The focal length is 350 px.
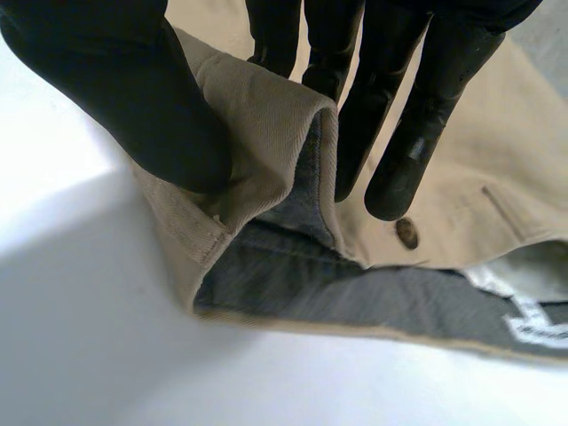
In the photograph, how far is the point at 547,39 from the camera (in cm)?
51.3

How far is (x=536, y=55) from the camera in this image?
1.725ft

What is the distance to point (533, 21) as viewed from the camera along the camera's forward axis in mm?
514
